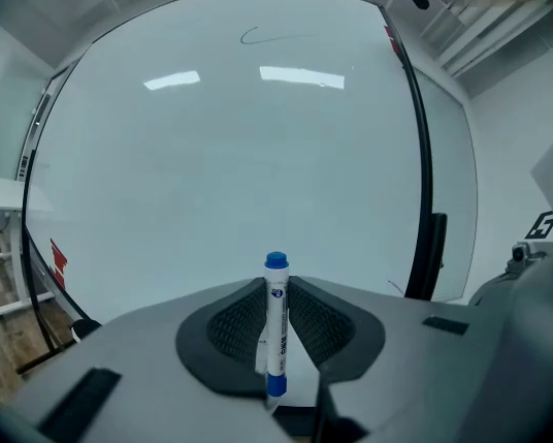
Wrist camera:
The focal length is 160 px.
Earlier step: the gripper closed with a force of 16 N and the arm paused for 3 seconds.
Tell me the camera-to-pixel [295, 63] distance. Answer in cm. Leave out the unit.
14.7
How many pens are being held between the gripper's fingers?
One
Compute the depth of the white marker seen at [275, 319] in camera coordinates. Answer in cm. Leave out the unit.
11.2
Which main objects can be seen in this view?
Whiteboard, marker, gripper fingers, floor
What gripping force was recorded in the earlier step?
The recorded gripping force was 16 N.
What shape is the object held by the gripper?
It is a long, thin cylinder.
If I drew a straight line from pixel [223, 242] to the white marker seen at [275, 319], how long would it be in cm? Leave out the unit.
9.0
